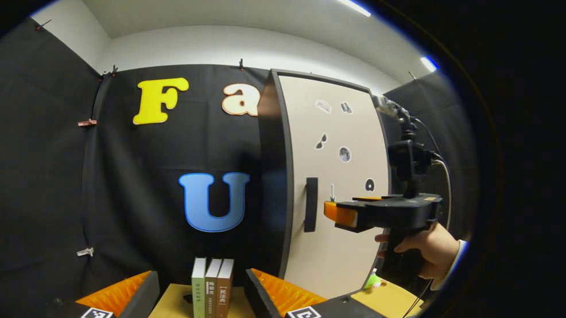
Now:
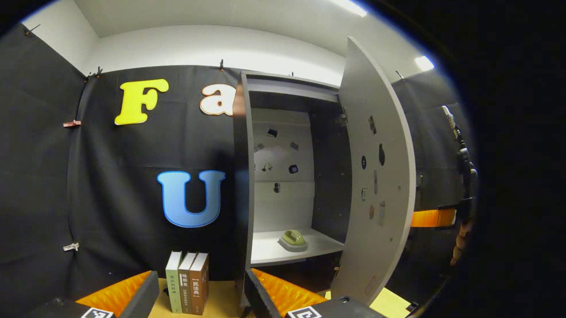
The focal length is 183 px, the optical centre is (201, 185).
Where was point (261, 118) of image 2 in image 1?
hidden
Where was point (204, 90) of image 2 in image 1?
[225, 90]
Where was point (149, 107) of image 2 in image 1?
[169, 106]
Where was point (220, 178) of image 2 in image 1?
[245, 180]
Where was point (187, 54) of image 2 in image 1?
[205, 54]
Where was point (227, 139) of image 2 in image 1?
[252, 140]
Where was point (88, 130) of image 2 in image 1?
[104, 130]
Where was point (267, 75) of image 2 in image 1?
[296, 73]
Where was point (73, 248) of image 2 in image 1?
[87, 254]
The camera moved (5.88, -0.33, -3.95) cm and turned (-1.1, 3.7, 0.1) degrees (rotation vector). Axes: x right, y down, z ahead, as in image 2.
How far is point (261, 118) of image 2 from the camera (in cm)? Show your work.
Match in image 1: hidden, so can't triangulate
Depth ≈ 77.0 cm
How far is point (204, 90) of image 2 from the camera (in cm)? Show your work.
Match in image 1: (225, 90)
Lens distortion: too large to triangulate
Depth ≈ 91.8 cm
